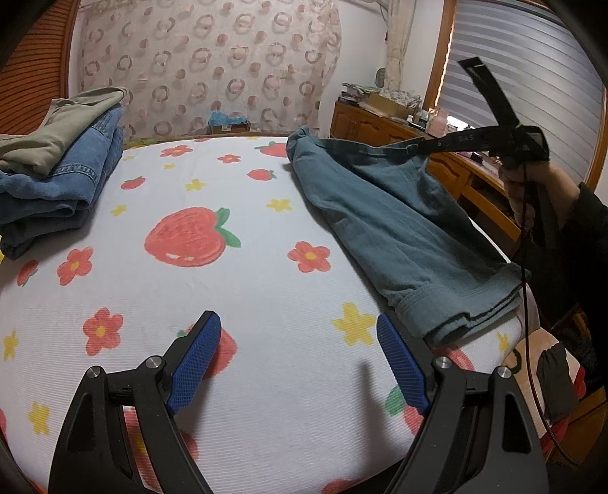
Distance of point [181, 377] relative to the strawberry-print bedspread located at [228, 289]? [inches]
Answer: ~3.1 inches
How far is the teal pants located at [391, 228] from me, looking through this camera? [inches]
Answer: About 7.6 inches.
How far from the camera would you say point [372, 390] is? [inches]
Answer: 4.3 inches or so.
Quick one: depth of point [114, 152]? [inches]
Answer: Roughly 8.9 inches.
